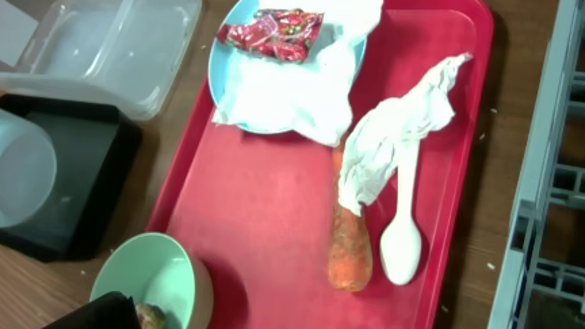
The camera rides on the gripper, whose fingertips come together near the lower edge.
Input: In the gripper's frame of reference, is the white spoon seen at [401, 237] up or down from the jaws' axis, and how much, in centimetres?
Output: 13.8 down
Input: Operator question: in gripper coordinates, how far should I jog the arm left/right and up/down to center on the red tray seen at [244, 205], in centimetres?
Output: 8.5 left and 15.4 down
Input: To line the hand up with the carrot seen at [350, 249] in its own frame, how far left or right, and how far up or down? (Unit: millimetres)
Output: 15 right and 137 down
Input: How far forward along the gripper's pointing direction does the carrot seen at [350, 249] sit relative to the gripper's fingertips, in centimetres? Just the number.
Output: 20.8
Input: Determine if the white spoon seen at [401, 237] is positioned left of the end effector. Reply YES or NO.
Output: NO
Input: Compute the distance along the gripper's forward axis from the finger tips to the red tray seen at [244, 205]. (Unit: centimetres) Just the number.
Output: 30.0
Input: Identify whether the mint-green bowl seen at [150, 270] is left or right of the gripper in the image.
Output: left
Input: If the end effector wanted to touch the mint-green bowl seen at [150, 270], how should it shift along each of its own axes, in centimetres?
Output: 17.7 left, 21.1 down and 27.2 forward
